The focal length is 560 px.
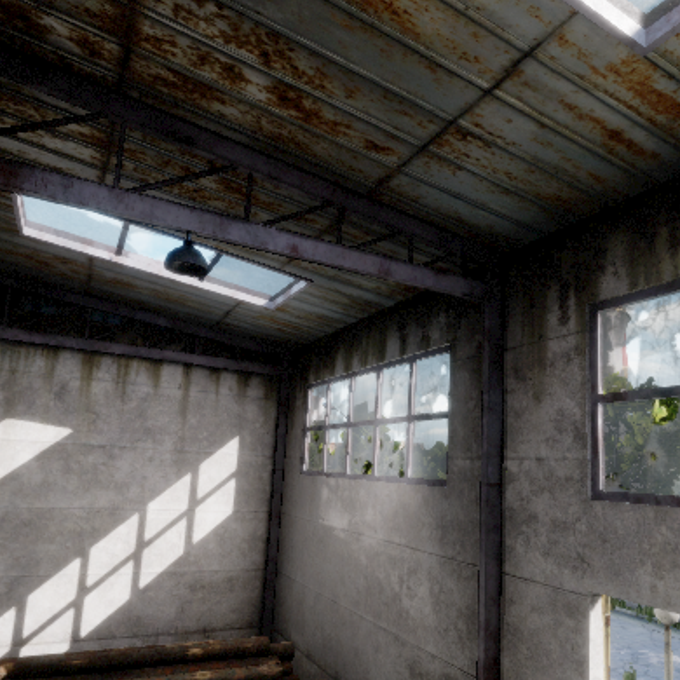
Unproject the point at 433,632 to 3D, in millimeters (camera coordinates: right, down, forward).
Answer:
(1308, 4080, 7449)

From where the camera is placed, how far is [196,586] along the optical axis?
12350mm

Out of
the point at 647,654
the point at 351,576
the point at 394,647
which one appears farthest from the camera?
the point at 647,654

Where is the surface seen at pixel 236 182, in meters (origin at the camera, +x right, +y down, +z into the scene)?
(-1.22, -1.85, 6.82)

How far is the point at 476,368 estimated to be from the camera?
757 centimetres

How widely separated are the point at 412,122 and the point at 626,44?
183 centimetres

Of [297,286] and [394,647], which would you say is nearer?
[394,647]

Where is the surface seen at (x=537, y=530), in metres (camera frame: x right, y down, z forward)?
(2.25, 2.17, 6.11)

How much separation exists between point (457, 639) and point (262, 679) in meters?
3.51

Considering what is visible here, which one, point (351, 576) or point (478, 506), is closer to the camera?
point (478, 506)

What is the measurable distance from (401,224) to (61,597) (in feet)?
33.7

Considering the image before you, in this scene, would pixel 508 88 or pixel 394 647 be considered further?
pixel 394 647

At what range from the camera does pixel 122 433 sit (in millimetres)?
12325

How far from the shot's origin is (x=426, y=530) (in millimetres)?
7980

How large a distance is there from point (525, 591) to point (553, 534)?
802 mm

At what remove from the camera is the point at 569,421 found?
600cm

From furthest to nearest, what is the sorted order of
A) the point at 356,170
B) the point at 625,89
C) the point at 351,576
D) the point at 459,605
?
the point at 351,576, the point at 459,605, the point at 356,170, the point at 625,89

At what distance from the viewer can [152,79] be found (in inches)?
210

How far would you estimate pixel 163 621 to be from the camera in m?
11.9

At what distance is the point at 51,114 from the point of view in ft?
20.1

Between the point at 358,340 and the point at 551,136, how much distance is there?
6.31 m

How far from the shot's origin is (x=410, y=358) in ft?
30.4

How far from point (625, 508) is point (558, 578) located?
1145 mm
